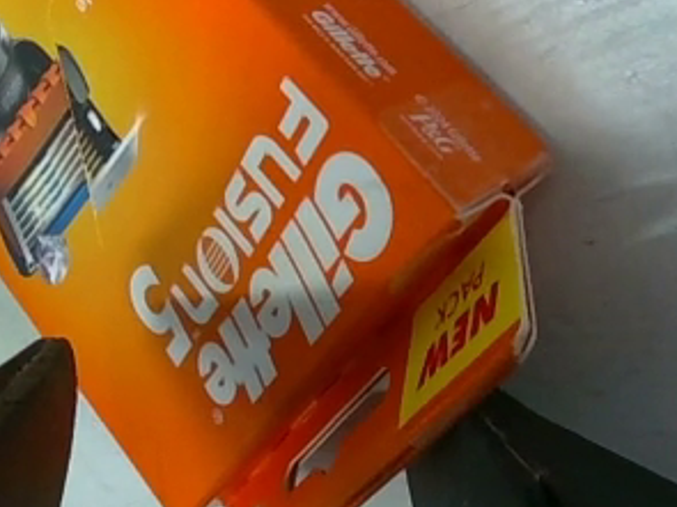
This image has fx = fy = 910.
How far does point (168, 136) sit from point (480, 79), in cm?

Approx. 4.7 cm

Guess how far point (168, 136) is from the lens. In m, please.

Approx. 0.136 m

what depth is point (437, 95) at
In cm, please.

Approx. 12.1 cm

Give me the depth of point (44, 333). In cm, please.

Approx. 18.1 cm

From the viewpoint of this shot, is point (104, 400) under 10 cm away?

No

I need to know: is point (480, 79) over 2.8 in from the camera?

Yes

